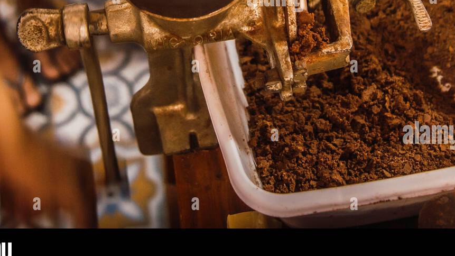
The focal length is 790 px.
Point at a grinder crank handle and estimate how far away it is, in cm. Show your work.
Position in the image: (81, 39)
Edge pixels: (53, 8), (124, 188)
Size in pixels = √((124 - 53)² + (188 - 8)²) = 193 px
Real size ≈ 14.4 cm
Distance from the camera = focal length × real size / size in pixels = 790 × 14.4 / 193 = 58.9 cm
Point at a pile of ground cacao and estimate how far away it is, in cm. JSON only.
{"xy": [400, 86], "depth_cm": 69.8}
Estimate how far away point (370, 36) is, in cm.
73.4
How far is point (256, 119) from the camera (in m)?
0.677
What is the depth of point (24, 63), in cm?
94.7
